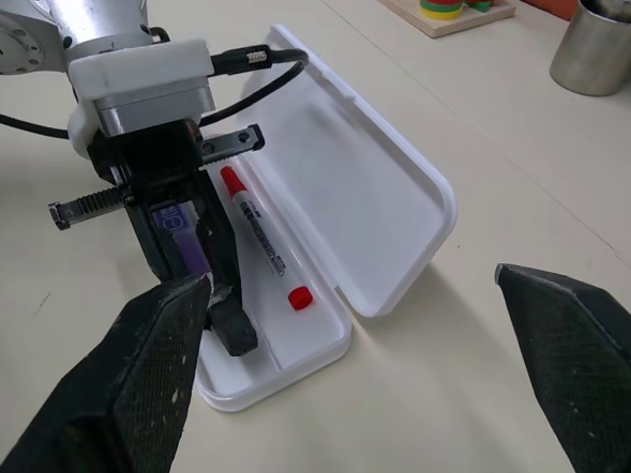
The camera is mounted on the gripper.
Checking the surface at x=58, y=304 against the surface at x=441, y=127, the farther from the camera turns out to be the surface at x=441, y=127.
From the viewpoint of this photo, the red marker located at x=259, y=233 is 27.6 cm away.
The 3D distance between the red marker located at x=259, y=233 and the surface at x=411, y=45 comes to 31.4 cm.
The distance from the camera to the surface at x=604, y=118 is 39.5 cm.
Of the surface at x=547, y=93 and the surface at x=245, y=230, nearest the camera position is the surface at x=245, y=230.
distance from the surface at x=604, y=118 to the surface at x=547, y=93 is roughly 5.6 cm
